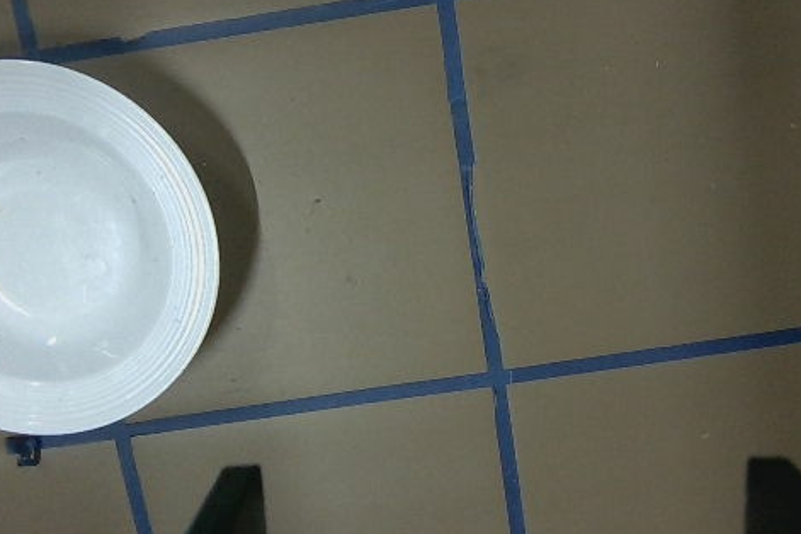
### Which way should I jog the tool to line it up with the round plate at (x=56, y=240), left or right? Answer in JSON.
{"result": "left"}

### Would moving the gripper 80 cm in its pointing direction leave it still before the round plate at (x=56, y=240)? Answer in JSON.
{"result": false}

